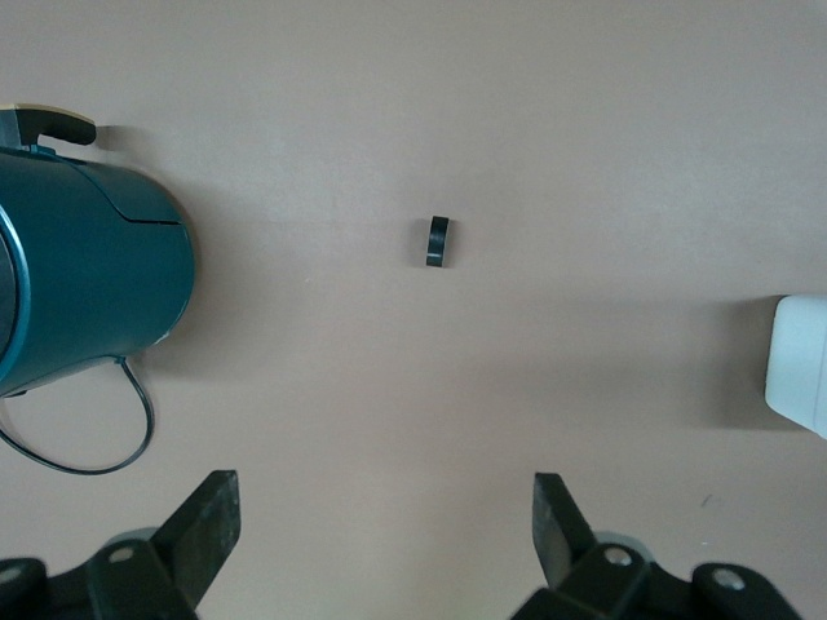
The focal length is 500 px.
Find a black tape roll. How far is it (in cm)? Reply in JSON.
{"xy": [441, 222], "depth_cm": 55.7}
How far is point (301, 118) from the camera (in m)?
0.577
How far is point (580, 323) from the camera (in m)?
0.599
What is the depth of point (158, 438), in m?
0.642
